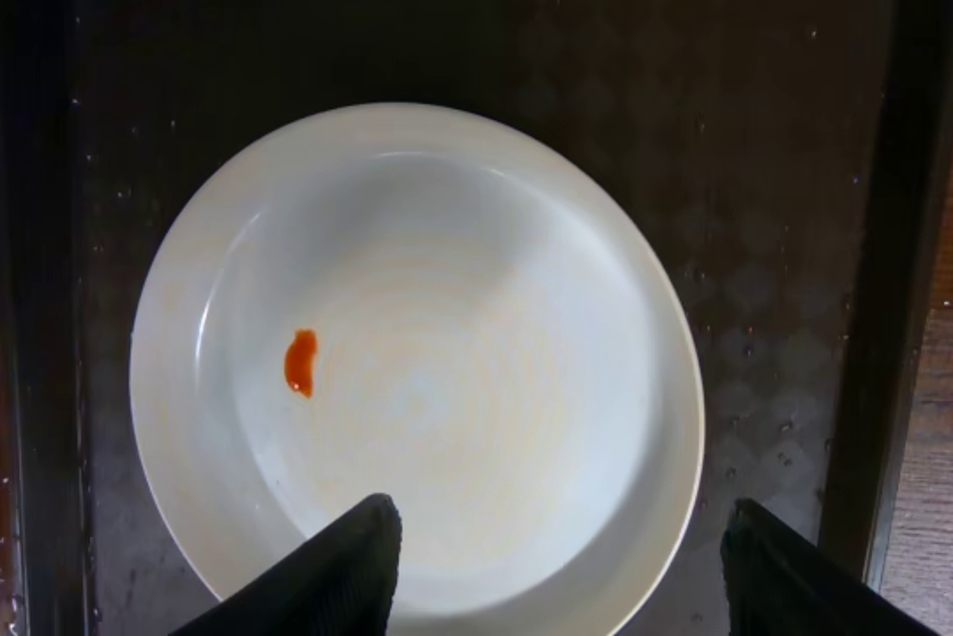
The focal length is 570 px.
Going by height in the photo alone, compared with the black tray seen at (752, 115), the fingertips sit lower.
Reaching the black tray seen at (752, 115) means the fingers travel 5.8 cm right, 5.5 cm up and 11.0 cm forward.
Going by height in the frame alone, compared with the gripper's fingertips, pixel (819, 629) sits lower.
